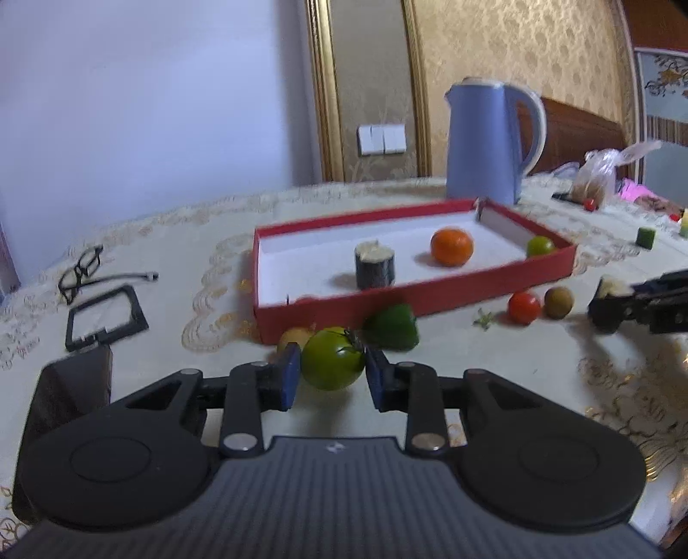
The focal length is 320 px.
(1) Any idea how far the point at (352, 299) is from the point at (126, 370), in inches?
Solution: 7.2 inches.
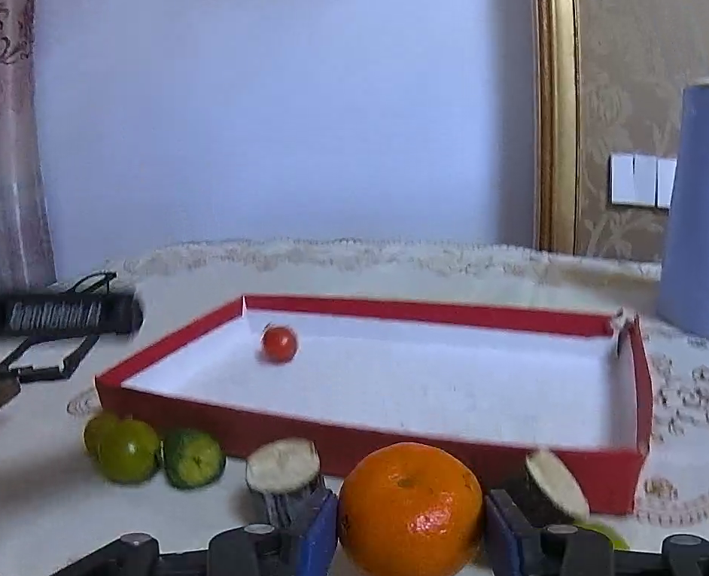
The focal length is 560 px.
(2) Any idea how far the point at (418, 206) is from the point at (379, 271), in inches?
Solution: 19.1 inches.
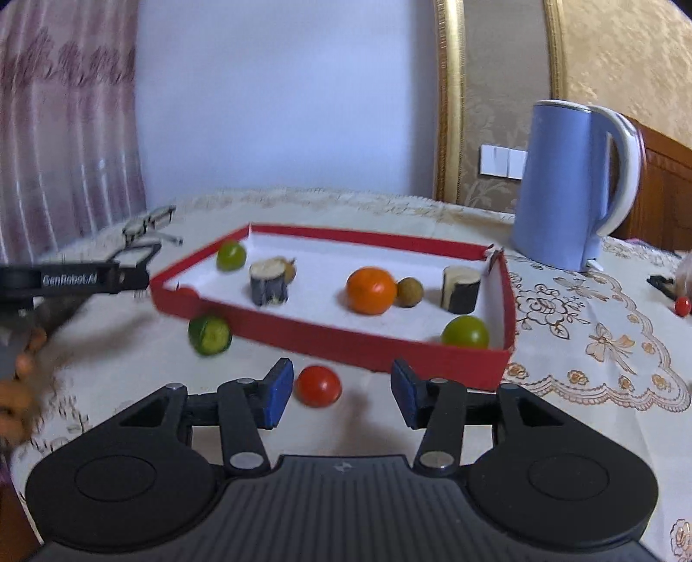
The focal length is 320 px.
(3) Any idea how far the point at (209, 538) is from the point at (469, 241), in inches?
Solution: 19.2 inches.
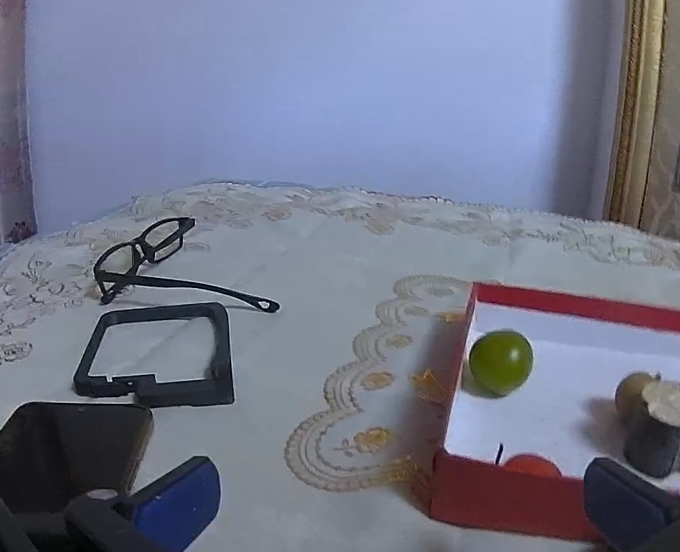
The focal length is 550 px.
(4) Any idea how far the point at (78, 55) is from the point at (292, 67), in inches?
Solution: 19.3 inches.
